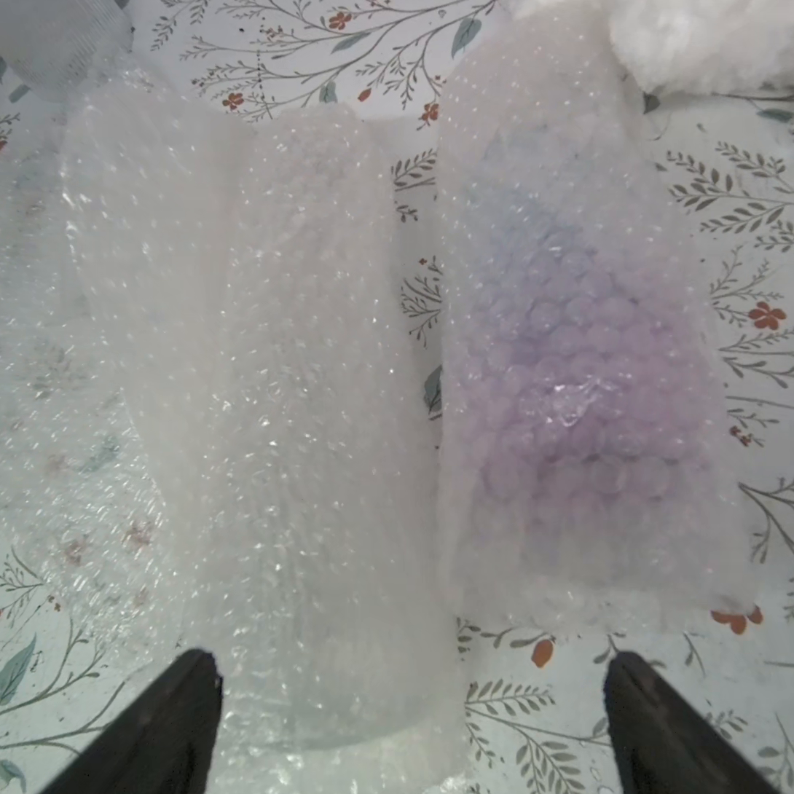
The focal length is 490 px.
Prompt: How far away along the pointing direction is the bubble wrap located at 573,339 from the gripper fingertips, in centimeters?
Response: About 7.5 cm.

Prompt: Sideways and up-down adjustment to point the claw at the bubble wrap located at 573,339, in centimeters?
Response: 4.7 cm right and 3.9 cm up.

